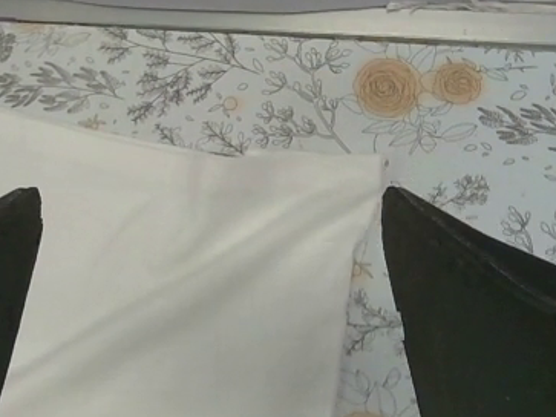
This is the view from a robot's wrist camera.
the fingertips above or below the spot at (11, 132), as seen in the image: Below.
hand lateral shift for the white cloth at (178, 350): Left 20 mm.
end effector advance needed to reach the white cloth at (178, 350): 42 mm.
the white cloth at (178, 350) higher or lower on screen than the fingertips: Lower.
